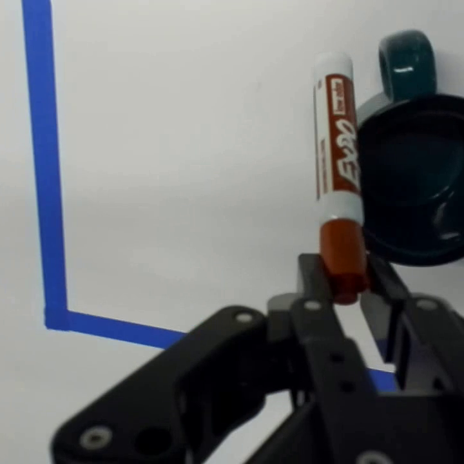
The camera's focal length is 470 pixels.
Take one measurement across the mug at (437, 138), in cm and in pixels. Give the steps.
Real span ≈ 12.3 cm
Edges: (430, 44), (448, 262)
Apparent span = √((448 − 430)² + (262 − 44)²) = 219 px
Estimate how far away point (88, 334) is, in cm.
47.0
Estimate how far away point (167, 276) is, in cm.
42.9
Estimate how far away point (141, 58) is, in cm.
35.4
